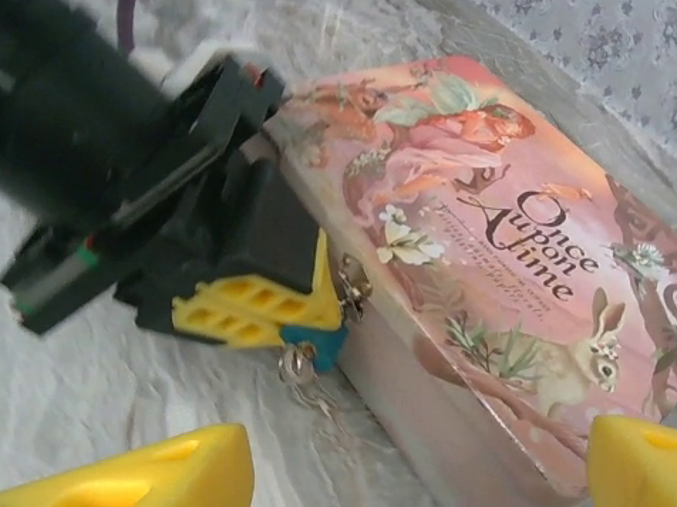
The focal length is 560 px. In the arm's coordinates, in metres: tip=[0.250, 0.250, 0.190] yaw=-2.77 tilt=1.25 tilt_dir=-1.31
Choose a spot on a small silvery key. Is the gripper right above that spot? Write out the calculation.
Small silvery key: pixel (295, 368)
Spot straight below the gripper: below the picture
Error right in the picture ≈ -0.013 m
Error up in the picture ≈ 0.098 m
Picture right, in the arm's axes = (cos(yaw), sin(yaw)) = (cos(-2.77), sin(-2.77)) = (-0.932, -0.363)
Picture up, in the arm's axes = (-sin(yaw), cos(yaw)) = (0.363, -0.932)
Move = error right * picture right + error up * picture up = -0.013 * (-0.932, -0.363) + 0.098 * (0.363, -0.932) = (0.048, -0.087) m
New position = tip + move = (0.250, 0.250) + (0.048, -0.087) = (0.298, 0.163) m
Length of the move = sqrt(0.048^2 + (-0.087)^2) = 0.099 m
Lined up (within 0.02 m)? 0.099 >= 0.02, so no
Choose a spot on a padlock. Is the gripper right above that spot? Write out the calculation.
Padlock: pixel (313, 344)
Spot straight below the gripper: below the picture
Error right in the picture ≈ -0.009 m
Error up in the picture ≈ 0.095 m
Picture right, in the arm's axes = (cos(yaw), sin(yaw)) = (cos(-2.77), sin(-2.77)) = (-0.932, -0.363)
Picture up, in the arm's axes = (-sin(yaw), cos(yaw)) = (0.363, -0.932)
Move = error right * picture right + error up * picture up = -0.009 * (-0.932, -0.363) + 0.095 * (0.363, -0.932) = (0.043, -0.085) m
New position = tip + move = (0.250, 0.250) + (0.043, -0.085) = (0.293, 0.165) m
Length of the move = sqrt(0.043^2 + (-0.085)^2) = 0.095 m
Lined up (within 0.02 m)? 0.095 >= 0.02, so no
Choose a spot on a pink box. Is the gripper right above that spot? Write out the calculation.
Pink box: pixel (525, 267)
Spot straight below the gripper: below the picture
Error right in the picture ≈ 0.079 m
Error up in the picture ≈ 0.132 m
Picture right, in the arm's axes = (cos(yaw), sin(yaw)) = (cos(-2.77), sin(-2.77)) = (-0.932, -0.363)
Picture up, in the arm's axes = (-sin(yaw), cos(yaw)) = (0.363, -0.932)
Move = error right * picture right + error up * picture up = 0.079 * (-0.932, -0.363) + 0.132 * (0.363, -0.932) = (-0.026, -0.152) m
New position = tip + move = (0.250, 0.250) + (-0.026, -0.152) = (0.224, 0.098) m
Length of the move = sqrt((-0.026)^2 + (-0.152)^2) = 0.154 m
Lined up (within 0.02 m)? 0.154 >= 0.02, so no
